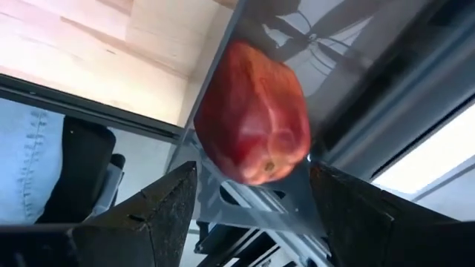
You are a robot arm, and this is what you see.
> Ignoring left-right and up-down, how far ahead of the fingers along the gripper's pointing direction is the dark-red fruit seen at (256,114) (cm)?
2.3cm
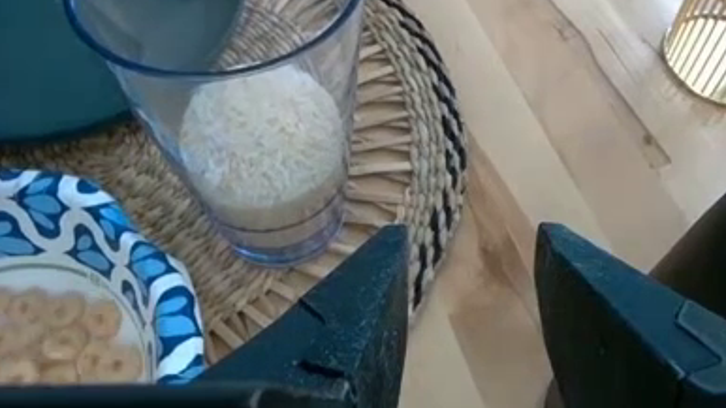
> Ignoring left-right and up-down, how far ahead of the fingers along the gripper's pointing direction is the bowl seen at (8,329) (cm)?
11.9cm
